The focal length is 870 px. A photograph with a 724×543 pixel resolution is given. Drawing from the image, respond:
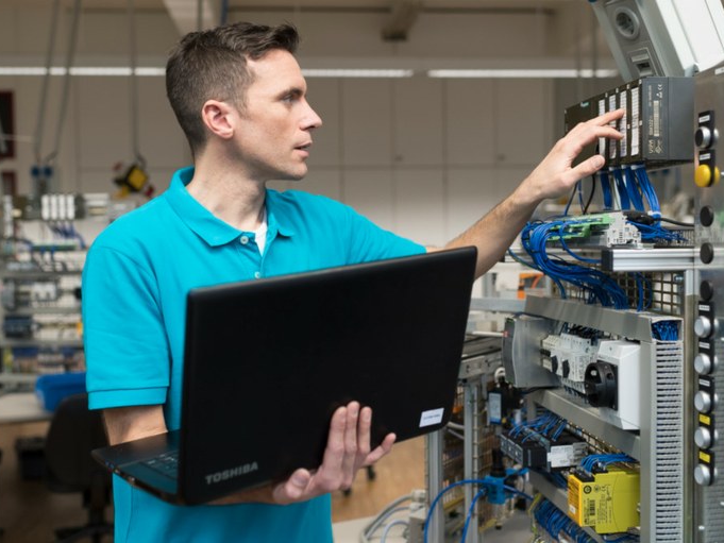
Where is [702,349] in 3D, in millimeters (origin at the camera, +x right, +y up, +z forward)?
(477, -109, 1216)

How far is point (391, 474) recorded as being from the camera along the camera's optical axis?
5.08 meters

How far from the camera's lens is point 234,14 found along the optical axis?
28.5 feet

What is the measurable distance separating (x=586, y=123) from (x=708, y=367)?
1.62 feet

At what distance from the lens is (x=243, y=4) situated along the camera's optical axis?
8584 millimetres

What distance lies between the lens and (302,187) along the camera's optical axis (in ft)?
27.7

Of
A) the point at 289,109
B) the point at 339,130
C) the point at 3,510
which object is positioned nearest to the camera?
the point at 289,109

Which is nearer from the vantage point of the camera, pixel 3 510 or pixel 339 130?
pixel 3 510

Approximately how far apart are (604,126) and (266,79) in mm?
567

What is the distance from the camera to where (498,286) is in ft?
8.50

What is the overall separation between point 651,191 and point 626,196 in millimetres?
59

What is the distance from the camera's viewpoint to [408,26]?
28.5 ft

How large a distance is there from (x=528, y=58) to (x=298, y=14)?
3248mm

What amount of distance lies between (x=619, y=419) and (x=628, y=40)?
701 mm

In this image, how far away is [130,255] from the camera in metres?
1.30

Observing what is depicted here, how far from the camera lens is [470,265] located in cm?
114

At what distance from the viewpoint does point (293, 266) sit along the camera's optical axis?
147cm

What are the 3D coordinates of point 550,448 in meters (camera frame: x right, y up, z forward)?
(0.34, -0.33, 1.59)

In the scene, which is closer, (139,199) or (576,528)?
(576,528)

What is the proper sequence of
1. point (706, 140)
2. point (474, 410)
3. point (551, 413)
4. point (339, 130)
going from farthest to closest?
point (339, 130) > point (474, 410) > point (551, 413) > point (706, 140)

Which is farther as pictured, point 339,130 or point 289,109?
point 339,130

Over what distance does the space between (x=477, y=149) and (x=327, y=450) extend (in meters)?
7.87

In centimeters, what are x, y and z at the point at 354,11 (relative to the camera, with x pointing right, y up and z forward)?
(-8, 267, 888)
